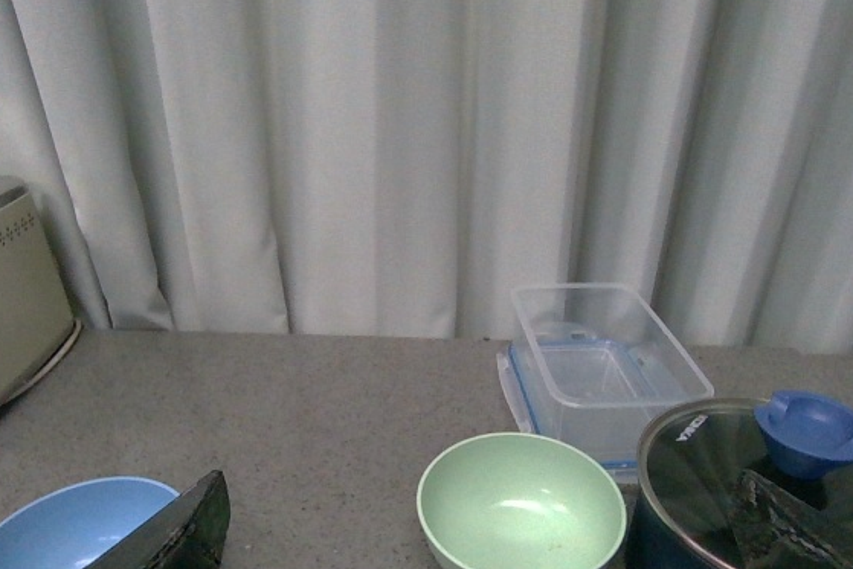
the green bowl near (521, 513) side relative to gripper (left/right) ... Right
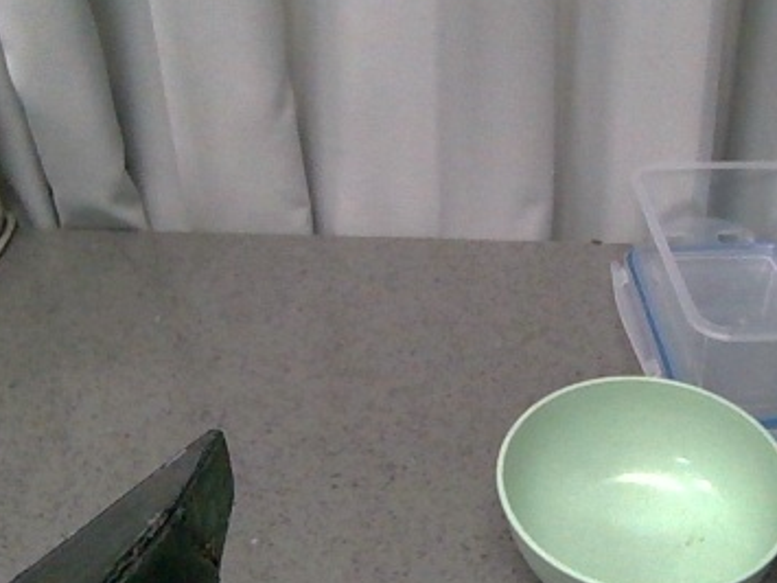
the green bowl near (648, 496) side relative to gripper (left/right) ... Right
